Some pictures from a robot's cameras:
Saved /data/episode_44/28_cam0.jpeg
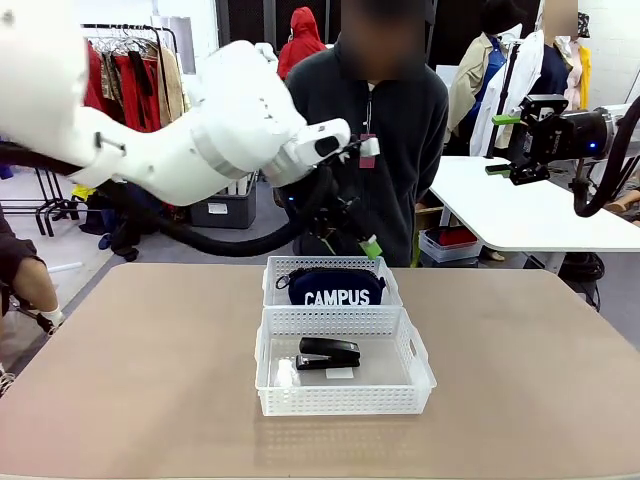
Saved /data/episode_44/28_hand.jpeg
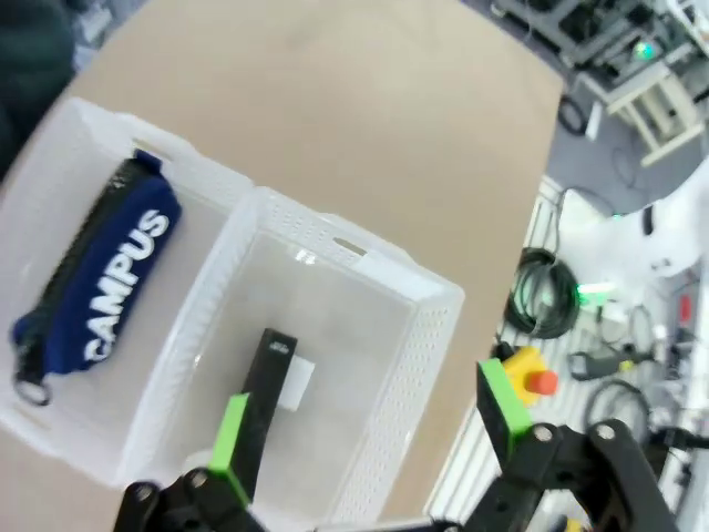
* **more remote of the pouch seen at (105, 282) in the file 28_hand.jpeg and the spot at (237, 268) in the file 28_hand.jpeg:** The spot at (237, 268) in the file 28_hand.jpeg
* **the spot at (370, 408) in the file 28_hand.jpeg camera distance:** 39.5 centimetres
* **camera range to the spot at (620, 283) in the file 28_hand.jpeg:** 56.2 centimetres
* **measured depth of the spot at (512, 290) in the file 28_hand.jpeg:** 59.7 centimetres
